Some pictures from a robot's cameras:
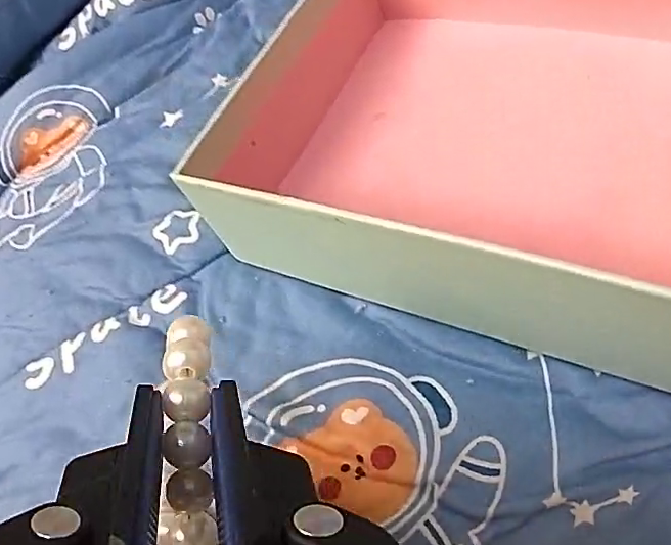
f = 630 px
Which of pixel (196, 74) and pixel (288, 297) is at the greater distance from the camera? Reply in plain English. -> That's pixel (196, 74).
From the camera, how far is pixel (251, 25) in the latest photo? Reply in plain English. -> Maybe 31.4 cm.
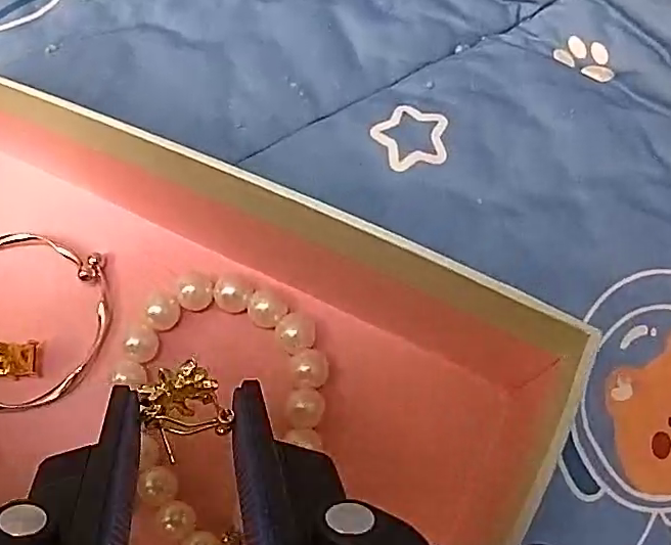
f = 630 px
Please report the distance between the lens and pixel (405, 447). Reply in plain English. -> Close to 14.3 cm.
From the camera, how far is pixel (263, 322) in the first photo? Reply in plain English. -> Close to 21.3 cm.
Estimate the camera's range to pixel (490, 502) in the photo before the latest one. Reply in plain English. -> Pixel (490, 502) in the photo before the latest one sits about 15.6 cm away.
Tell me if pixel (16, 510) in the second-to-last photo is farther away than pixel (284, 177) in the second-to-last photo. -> No
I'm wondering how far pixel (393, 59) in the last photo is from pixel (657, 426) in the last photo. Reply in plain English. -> About 12.9 cm apart.
